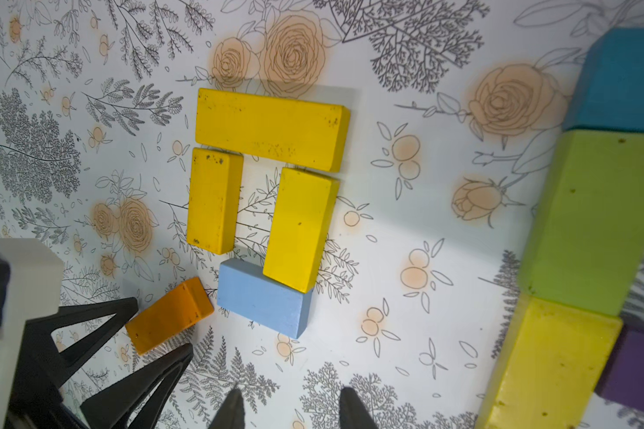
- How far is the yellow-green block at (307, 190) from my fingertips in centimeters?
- 9.5 centimetres
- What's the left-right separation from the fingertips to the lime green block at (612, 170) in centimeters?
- 11.3 centimetres right
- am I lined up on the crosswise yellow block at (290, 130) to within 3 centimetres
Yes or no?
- No
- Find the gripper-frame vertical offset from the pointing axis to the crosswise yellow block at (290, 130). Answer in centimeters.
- 6.6 centimetres up
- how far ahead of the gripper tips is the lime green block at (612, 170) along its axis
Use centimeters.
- 3.9 centimetres
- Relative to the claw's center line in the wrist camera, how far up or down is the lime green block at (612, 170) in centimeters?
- 6.2 centimetres up
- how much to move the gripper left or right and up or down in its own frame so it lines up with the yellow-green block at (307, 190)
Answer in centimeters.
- 1.0 centimetres right; 4.0 centimetres up
